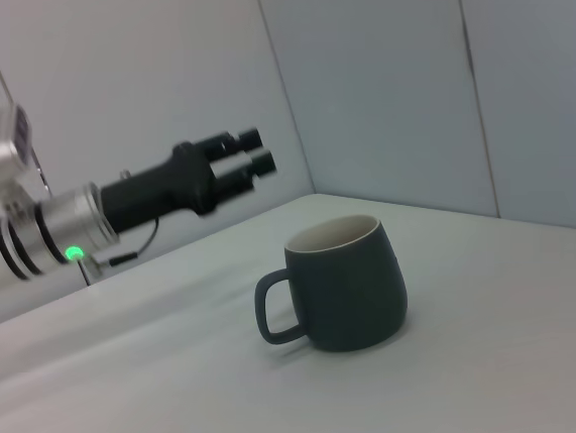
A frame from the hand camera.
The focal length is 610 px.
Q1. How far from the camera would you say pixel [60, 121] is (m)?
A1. 0.833

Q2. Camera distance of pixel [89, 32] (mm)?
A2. 835

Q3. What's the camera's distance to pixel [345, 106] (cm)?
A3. 83.2

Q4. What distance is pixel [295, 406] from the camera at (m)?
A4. 0.434

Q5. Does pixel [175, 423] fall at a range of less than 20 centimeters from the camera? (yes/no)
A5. no

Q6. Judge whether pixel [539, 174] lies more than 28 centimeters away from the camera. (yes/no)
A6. yes

